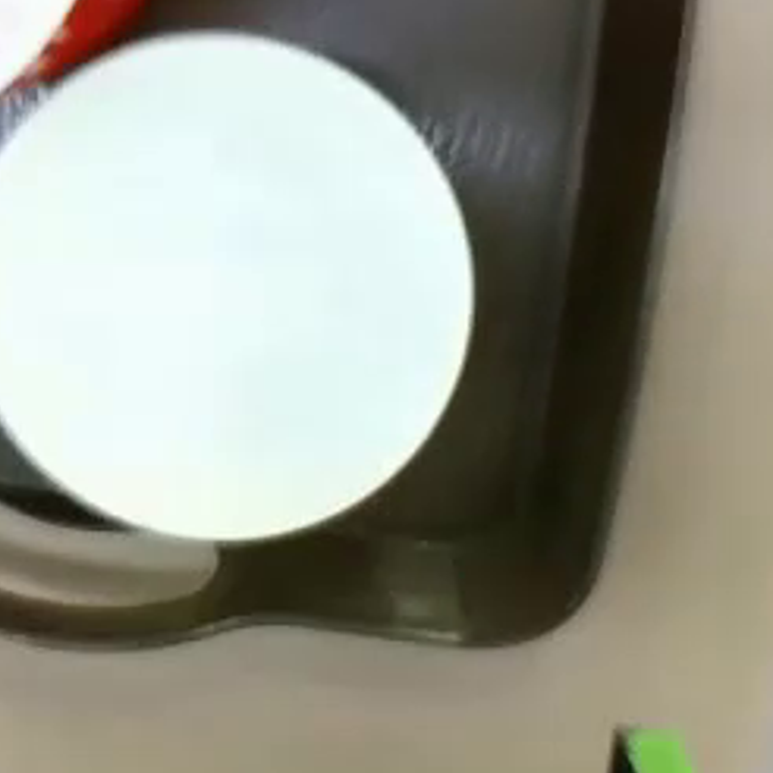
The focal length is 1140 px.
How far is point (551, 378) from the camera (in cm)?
29.7
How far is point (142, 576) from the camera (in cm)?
32.2
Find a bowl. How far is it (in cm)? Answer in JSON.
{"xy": [218, 284], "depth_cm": 25.2}
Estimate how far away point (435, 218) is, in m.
0.241
